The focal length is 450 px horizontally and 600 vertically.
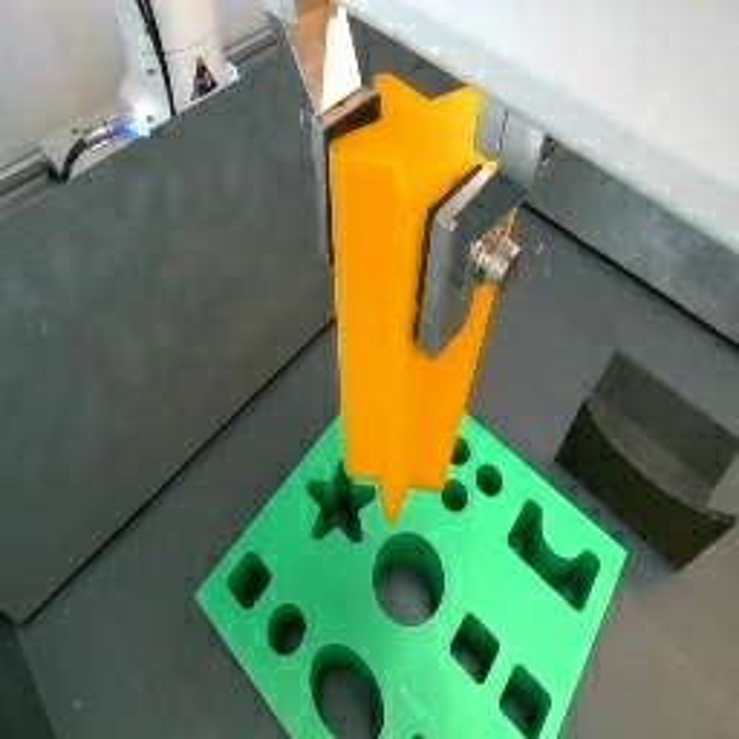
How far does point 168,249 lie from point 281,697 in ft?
0.973

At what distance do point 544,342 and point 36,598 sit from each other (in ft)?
1.683

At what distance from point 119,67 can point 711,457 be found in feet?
2.757

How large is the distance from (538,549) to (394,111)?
0.302m

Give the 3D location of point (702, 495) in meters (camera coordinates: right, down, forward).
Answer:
(0.303, 0.081, 0.396)

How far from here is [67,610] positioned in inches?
14.57

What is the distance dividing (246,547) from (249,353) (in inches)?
6.43

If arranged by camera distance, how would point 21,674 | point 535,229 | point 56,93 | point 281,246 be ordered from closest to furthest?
point 21,674 → point 281,246 → point 535,229 → point 56,93

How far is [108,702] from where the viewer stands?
0.338m

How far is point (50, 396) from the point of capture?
1.184ft

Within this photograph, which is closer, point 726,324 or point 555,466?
point 555,466

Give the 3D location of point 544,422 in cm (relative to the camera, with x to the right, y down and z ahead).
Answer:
(18.3, 3.8, 45.0)

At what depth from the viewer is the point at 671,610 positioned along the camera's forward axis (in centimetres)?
36.5

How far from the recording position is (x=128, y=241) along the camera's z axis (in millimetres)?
391

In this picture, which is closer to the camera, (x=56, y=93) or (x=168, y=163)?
(x=168, y=163)

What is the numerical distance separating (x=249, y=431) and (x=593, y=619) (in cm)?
31.7

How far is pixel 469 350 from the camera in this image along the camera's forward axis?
6.48 inches

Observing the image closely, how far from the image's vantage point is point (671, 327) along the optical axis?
0.508 metres

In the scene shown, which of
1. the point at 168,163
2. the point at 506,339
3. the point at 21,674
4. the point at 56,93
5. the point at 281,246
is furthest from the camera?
the point at 56,93

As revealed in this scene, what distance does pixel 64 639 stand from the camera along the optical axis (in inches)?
14.16

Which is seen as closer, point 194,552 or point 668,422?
point 194,552

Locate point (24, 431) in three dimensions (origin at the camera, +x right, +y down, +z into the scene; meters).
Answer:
(-0.264, 0.035, 0.351)

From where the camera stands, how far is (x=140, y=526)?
0.404 meters
